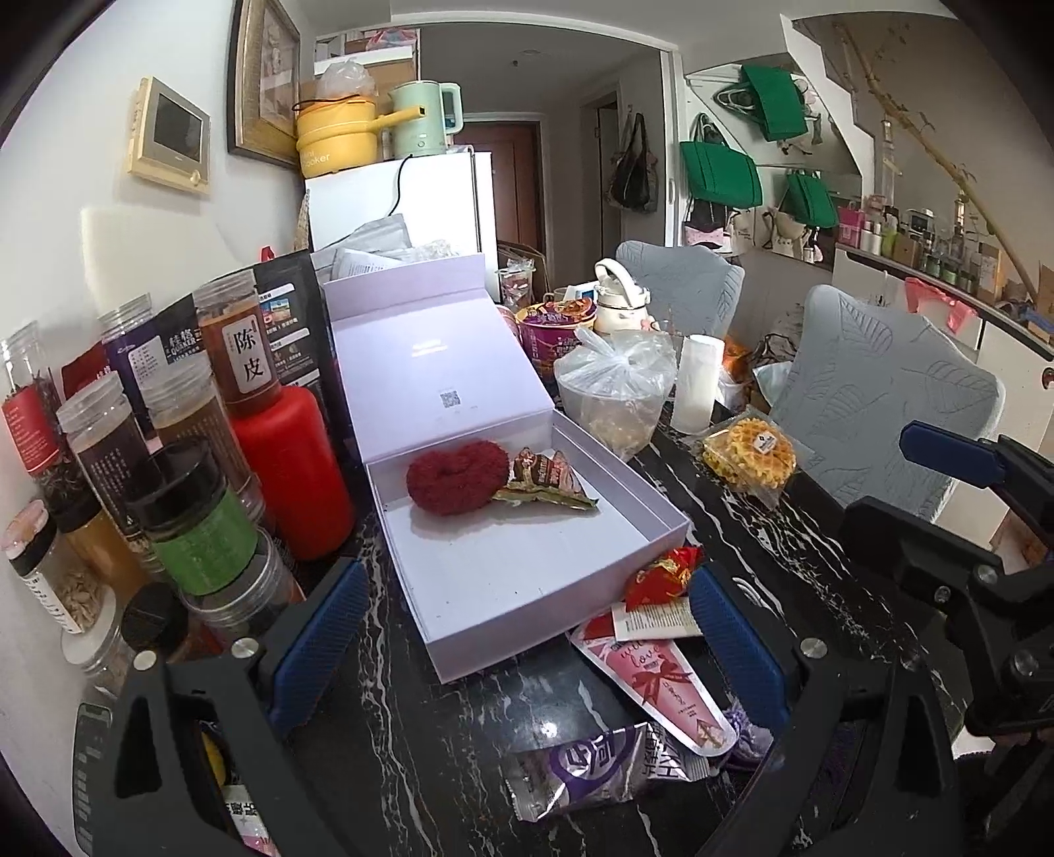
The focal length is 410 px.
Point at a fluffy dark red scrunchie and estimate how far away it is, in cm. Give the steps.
Pixel: (459, 480)
Opposite edges: (408, 491), (508, 468)
Size in the image = √((508 − 408)² + (491 − 468)²) = 103 px
Physical size ≈ 10.0 cm
Distance from the camera = focal length × physical size / size in the image = 410 × 10.0 / 103 = 39.8 cm
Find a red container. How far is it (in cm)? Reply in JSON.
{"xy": [283, 442], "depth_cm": 29.0}
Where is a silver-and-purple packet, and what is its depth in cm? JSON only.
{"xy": [612, 766], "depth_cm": 17.9}
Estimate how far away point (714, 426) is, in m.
0.49
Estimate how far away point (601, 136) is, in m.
2.42
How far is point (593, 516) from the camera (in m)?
0.39
